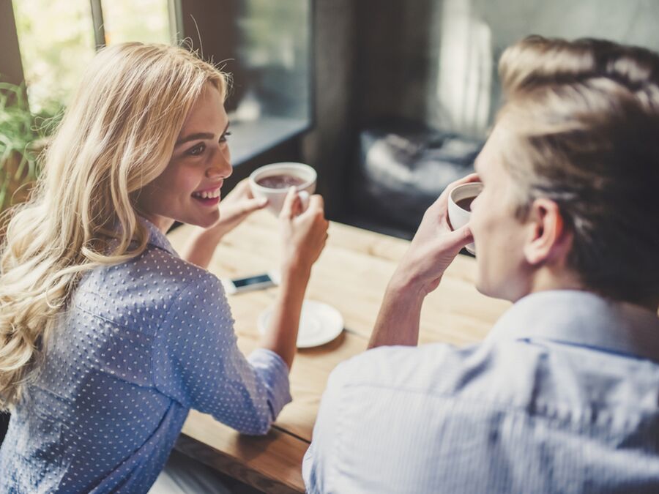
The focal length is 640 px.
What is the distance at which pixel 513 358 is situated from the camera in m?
0.53

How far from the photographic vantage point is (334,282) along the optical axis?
52.1 inches

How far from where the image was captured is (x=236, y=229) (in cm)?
152

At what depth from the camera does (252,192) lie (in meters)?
1.02

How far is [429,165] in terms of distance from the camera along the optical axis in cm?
222

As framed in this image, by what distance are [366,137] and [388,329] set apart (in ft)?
6.07

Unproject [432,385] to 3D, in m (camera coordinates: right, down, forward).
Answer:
(0.08, 0.11, 0.53)

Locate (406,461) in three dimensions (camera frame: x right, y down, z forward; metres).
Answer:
(0.06, 0.18, 0.53)

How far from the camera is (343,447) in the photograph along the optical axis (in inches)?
22.0

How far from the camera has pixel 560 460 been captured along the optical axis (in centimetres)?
50

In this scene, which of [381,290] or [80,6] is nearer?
[80,6]

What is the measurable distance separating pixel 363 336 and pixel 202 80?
0.59 meters

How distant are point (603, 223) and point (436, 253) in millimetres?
219

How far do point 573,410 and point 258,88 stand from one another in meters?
1.30

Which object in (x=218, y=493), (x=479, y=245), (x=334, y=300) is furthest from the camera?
(x=334, y=300)

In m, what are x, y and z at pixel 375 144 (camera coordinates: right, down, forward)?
(0.17, -0.39, 2.42)

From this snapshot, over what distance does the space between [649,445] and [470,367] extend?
14cm

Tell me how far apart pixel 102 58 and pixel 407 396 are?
0.52 meters

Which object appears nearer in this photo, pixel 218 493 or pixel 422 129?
pixel 218 493

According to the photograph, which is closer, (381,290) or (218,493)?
(218,493)

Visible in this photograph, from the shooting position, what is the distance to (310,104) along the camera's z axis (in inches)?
90.9

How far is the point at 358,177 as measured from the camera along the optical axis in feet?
8.01

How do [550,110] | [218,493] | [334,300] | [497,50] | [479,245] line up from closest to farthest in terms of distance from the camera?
[550,110], [479,245], [218,493], [334,300], [497,50]
